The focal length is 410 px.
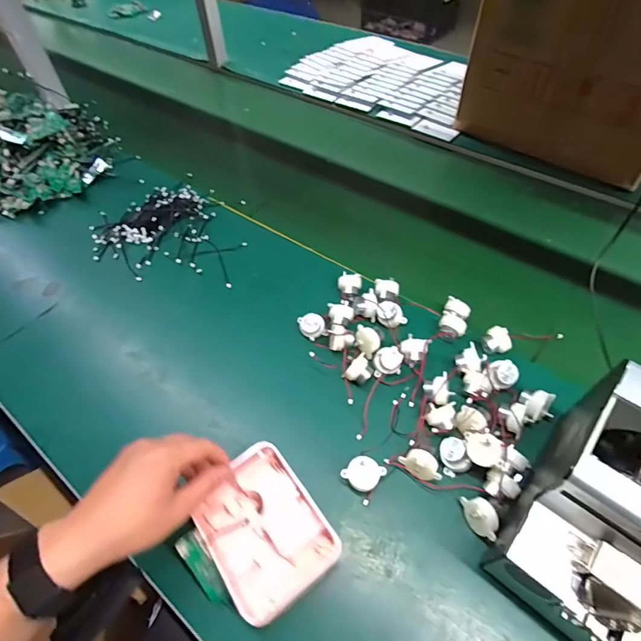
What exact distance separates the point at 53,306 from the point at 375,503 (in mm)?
524

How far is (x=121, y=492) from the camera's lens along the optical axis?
1.078 ft

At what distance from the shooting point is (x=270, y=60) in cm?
111.1

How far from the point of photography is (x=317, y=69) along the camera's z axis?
3.341ft

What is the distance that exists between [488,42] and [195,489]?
0.825m

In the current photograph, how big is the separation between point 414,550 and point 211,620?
0.194m

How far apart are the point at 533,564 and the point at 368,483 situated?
15.3cm

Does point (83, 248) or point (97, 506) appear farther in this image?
point (83, 248)

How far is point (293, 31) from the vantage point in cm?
109.3

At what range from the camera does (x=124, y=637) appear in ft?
1.994

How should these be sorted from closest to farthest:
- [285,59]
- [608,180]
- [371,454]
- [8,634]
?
[8,634] < [371,454] < [608,180] < [285,59]

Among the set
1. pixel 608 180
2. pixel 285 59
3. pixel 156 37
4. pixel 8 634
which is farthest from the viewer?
pixel 156 37

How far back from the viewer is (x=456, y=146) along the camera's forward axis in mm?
814

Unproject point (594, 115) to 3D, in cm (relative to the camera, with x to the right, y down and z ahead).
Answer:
(45.4, -33.9, 67.4)

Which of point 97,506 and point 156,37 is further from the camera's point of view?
point 156,37

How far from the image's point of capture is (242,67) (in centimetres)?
109.6

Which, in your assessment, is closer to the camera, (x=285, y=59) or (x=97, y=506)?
(x=97, y=506)

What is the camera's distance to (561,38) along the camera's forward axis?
64.8 centimetres

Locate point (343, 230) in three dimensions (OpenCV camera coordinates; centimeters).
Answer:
(4.1, -16.0, 72.0)

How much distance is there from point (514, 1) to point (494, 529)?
77.1 cm

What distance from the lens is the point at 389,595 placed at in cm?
37.3

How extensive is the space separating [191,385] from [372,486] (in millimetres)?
248

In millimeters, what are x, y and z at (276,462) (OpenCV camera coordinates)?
(-44, 144, 413)
